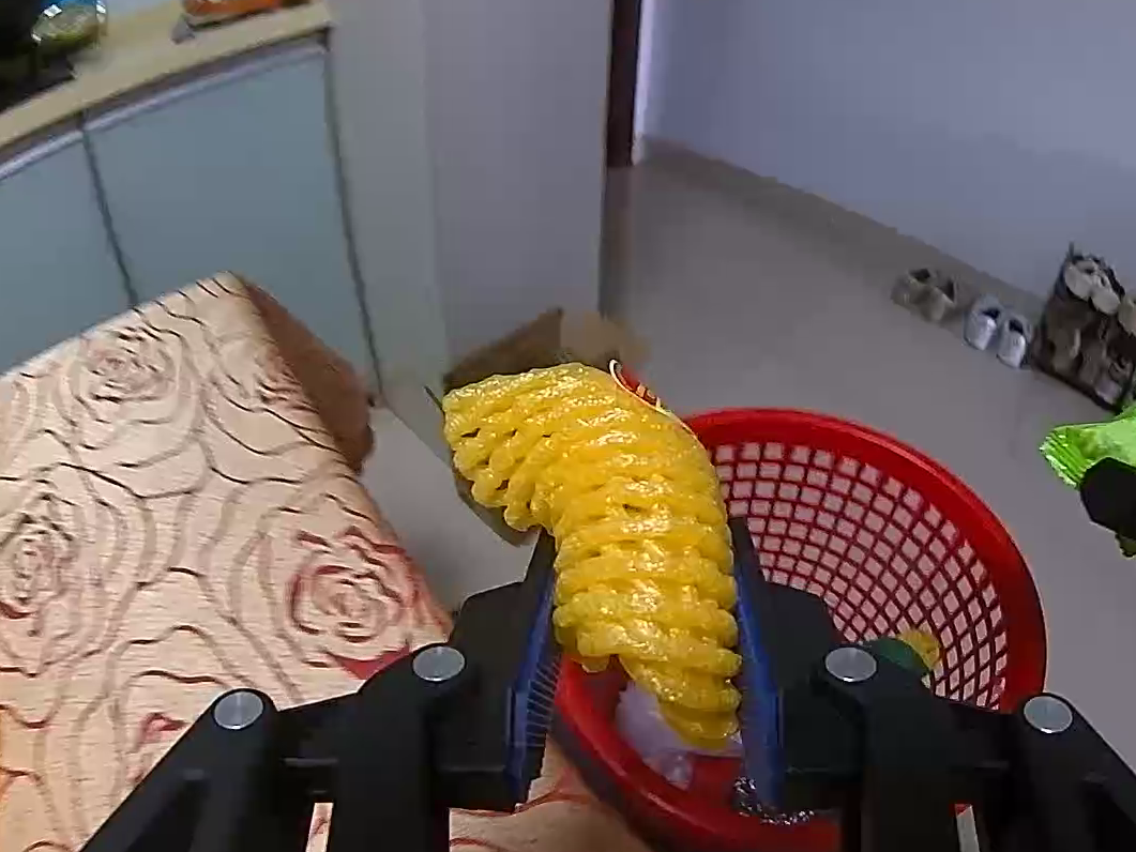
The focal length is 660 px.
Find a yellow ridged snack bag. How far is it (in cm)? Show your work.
Pixel: (565, 449)
Edge pixels: (556, 586), (720, 489)
Span in pixels = sqrt((720 - 556)^2 + (586 - 489)^2) = 191 px
Actual span: about 2.9 cm
Depth = focal length * actual span / span in pixels = 660 * 2.9 / 191 = 10.0 cm
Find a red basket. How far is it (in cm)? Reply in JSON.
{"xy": [851, 517], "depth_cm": 32.3}
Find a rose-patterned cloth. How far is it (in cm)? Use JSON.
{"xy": [137, 527], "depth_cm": 21.8}
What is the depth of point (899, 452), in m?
0.295
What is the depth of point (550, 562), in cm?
10.1
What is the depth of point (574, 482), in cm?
10.1
